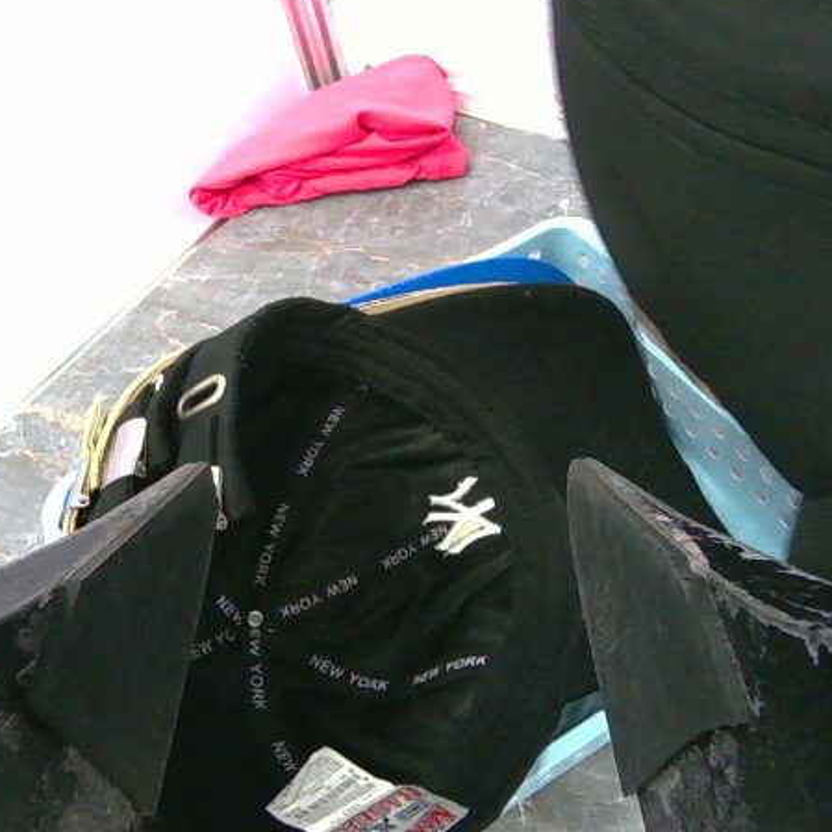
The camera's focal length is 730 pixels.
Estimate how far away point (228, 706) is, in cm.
28.0
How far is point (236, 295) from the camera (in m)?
0.515
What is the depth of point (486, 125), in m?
0.582
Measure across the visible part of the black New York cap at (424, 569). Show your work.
Physical span ~ 18.6 cm
Edges: (406, 298), (440, 794)
Span in the image = sqrt((440 - 406)**2 + (794 - 298)**2) = 497 px
